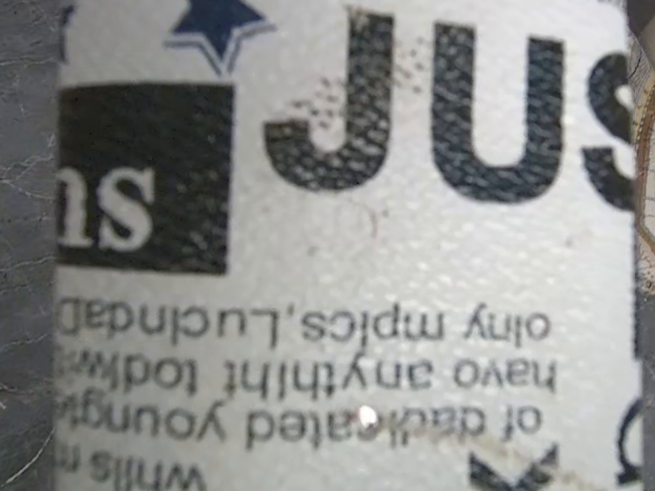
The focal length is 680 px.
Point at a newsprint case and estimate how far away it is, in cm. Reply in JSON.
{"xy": [345, 218], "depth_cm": 6.1}
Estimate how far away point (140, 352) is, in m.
0.061
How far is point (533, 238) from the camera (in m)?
0.065
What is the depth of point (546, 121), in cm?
6.6
